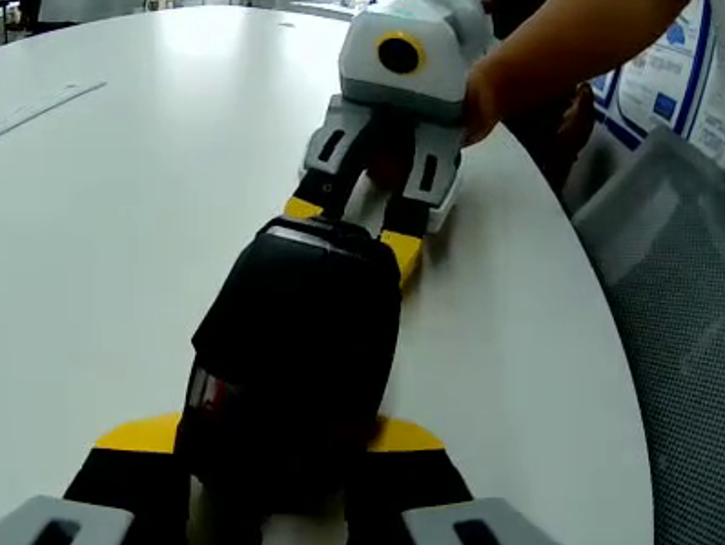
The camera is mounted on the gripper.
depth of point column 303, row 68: 23 in
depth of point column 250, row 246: 3 in
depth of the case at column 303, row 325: 3 in
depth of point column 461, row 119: 9 in
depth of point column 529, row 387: 7 in
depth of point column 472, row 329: 8 in
